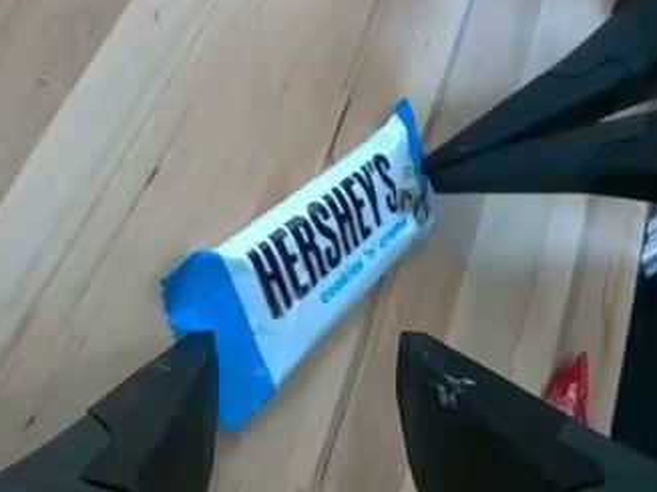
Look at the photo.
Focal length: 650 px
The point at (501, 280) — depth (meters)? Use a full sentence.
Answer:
The z-distance from the camera to the point at (501, 280) is 0.223 m.
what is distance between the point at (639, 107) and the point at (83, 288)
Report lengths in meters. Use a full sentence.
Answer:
A straight line from the point at (639, 107) to the point at (83, 288) would be 0.150 m long.
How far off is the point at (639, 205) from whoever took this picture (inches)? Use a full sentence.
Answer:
In this image, the depth of the point at (639, 205) is roughly 14.4 in.
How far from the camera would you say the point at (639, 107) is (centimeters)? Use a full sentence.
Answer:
The point at (639, 107) has a depth from the camera of 17.9 cm.
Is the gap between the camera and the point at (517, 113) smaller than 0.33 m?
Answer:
Yep
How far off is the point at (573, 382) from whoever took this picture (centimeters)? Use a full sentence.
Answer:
From the lens, the point at (573, 382) is about 27.2 cm away.
